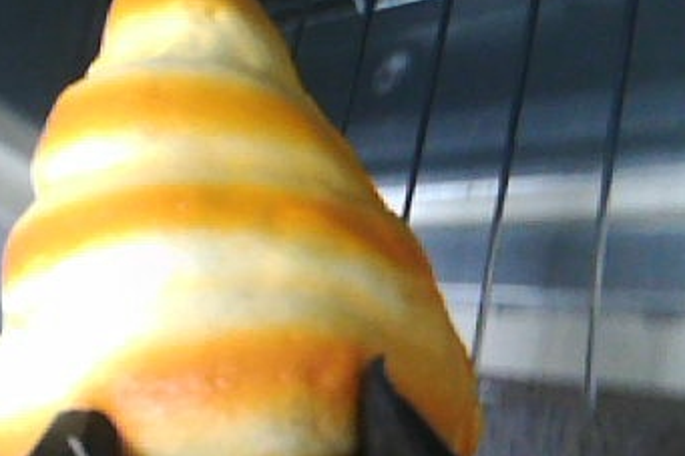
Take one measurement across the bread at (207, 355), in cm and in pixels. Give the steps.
Actual span ≈ 6.1 cm
Opposite edges: (5, 292), (474, 440)
Span in pixels = √((474 − 5)² + (440 − 292)²) = 492 px
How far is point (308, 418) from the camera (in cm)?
10.3
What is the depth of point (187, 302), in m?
0.102
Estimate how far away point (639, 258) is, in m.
0.220
